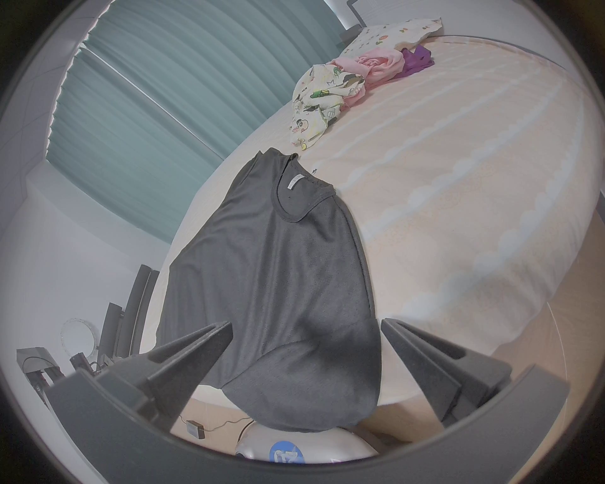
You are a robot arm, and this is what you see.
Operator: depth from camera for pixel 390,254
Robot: 0.118 m
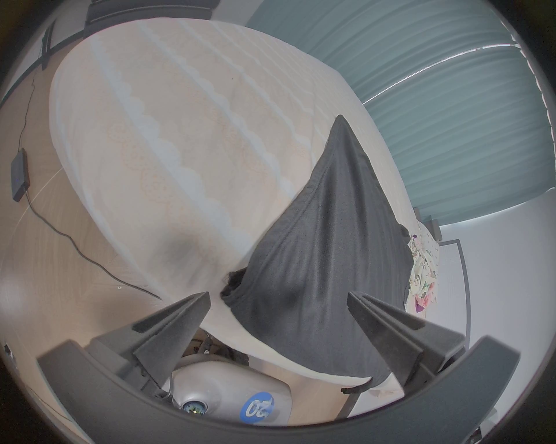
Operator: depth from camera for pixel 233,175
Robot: 0.115 m
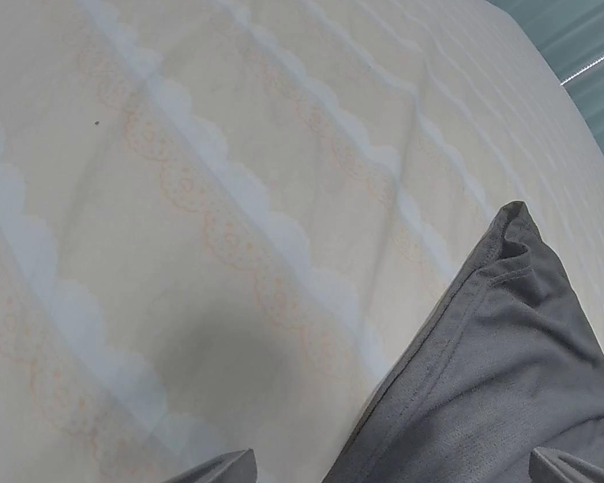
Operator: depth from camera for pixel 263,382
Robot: 0.101 m
